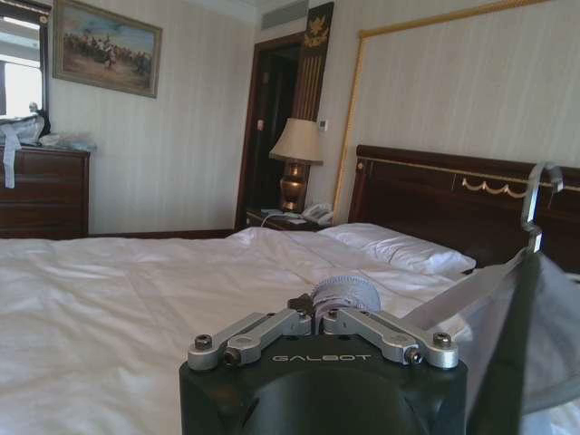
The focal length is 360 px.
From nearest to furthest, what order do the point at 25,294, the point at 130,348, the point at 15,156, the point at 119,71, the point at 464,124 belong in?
the point at 130,348, the point at 25,294, the point at 464,124, the point at 15,156, the point at 119,71

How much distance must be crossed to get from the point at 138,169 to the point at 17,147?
3.541ft

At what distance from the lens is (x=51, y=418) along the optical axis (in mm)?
600

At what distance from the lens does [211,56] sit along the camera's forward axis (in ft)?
11.704

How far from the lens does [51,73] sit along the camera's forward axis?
9.276 feet

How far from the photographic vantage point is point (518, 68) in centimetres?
180.7

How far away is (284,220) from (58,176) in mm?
1701

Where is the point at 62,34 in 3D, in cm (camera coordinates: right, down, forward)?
(-182.0, -148.7, 280.6)

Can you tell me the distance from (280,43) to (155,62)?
117.9 centimetres

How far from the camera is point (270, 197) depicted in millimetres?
4081

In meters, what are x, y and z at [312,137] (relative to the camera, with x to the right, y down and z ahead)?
(0.158, -0.652, 2.740)

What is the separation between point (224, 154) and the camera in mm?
3910

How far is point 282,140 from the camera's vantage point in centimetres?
278.5

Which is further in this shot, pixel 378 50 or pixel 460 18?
pixel 378 50

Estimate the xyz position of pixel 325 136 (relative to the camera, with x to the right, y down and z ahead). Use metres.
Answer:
(0.281, -0.707, 2.939)

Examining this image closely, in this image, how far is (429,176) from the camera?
84.71 inches

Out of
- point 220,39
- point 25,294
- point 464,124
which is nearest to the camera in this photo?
point 25,294

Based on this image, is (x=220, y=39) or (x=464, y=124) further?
(x=220, y=39)

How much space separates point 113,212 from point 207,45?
186.5 centimetres

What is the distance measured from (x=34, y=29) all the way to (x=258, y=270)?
8.967 feet

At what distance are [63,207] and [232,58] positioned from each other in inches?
86.15

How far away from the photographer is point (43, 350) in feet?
2.528
